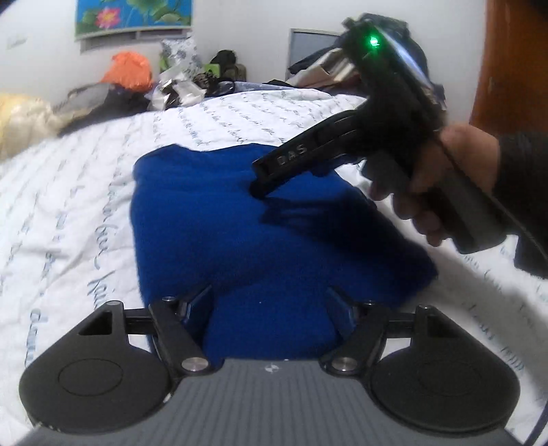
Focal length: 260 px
white bed sheet in frame	YES
distant one of pixel [82, 75], pixel [360, 326]	pixel [82, 75]
distance camera to the folded blue garment located at [240, 223]	0.169 metres
